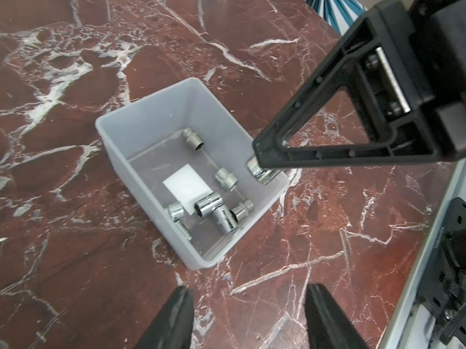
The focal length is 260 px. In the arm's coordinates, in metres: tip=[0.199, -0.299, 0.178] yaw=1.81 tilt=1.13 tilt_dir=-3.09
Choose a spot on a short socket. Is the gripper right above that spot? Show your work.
Short socket: pixel (211, 200)
Where the gripper would land: (177, 326)
Gap right in the image: about 0.015 m
Gap up in the image: about 0.101 m
Image right, in the arm's axes = (cos(yaw), sin(yaw)) = (cos(1.81), sin(1.81)) = (-0.237, 0.972)
Image up, in the arm's axes = (-sin(yaw), cos(yaw)) = (-0.972, -0.237)
Move = gap right * image right + gap up * image up = 0.015 * (-0.237, 0.972) + 0.101 * (-0.972, -0.237) = (-0.102, -0.009) m
Target = tip + move = (0.199, -0.299) + (-0.102, -0.009) = (0.097, -0.308) m
Length of the move = sqrt((-0.102)^2 + (-0.009)^2) = 0.102 m
Lined up (within 0.02 m)? 0.102 >= 0.02, so no
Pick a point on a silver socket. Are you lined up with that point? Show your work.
Silver socket: pixel (196, 143)
Where the gripper would land: (177, 326)
Gap right in the image: about -0.007 m, ignoring height (the point only appears right of the landing spot because of the viewpoint)
Gap up in the image: about 0.166 m
Image right, in the arm's axes = (cos(yaw), sin(yaw)) = (cos(1.81), sin(1.81)) = (-0.237, 0.972)
Image up, in the arm's axes = (-sin(yaw), cos(yaw)) = (-0.972, -0.237)
Move = gap right * image right + gap up * image up = -0.007 * (-0.237, 0.972) + 0.166 * (-0.972, -0.237) = (-0.160, -0.046) m
Target = tip + move = (0.199, -0.299) + (-0.160, -0.046) = (0.039, -0.345) m
Length of the move = sqrt((-0.160)^2 + (-0.046)^2) = 0.166 m
Lined up (within 0.02 m)? 0.166 >= 0.02, so no
